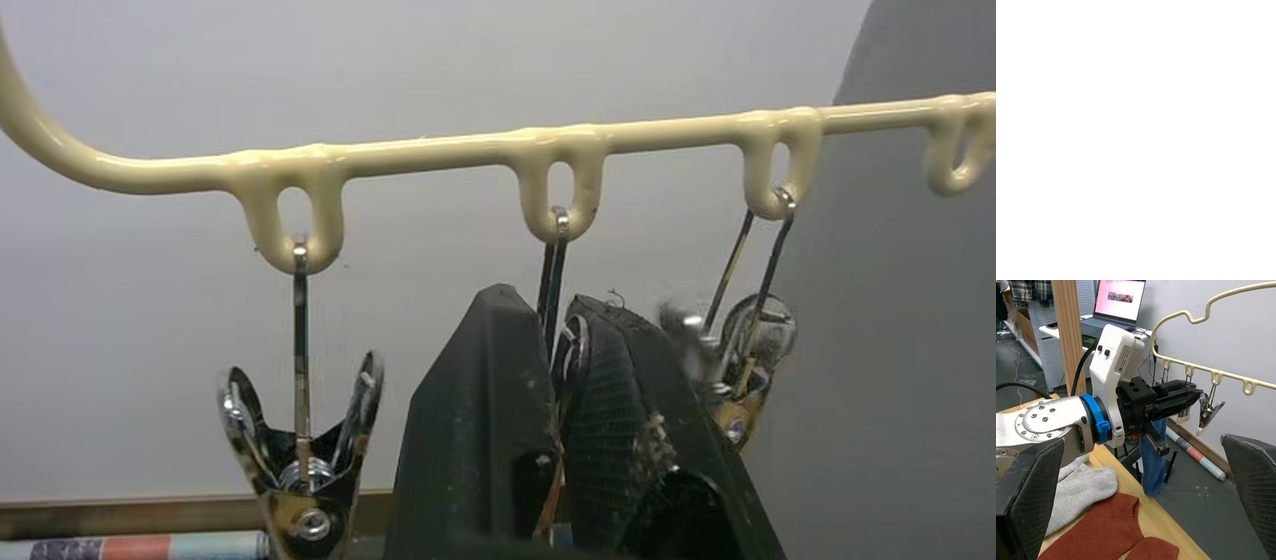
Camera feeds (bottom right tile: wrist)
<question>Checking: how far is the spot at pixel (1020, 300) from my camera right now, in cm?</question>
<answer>139 centimeters.</answer>
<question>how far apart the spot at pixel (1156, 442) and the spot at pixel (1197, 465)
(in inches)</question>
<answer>48 inches.</answer>
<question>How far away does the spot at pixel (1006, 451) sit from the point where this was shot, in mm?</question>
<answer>186 millimeters.</answer>
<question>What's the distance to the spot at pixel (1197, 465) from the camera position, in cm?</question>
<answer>136 centimeters.</answer>
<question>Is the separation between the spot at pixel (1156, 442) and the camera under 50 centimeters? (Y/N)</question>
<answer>Y.</answer>
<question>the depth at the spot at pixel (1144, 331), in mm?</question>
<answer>1210 millimeters.</answer>
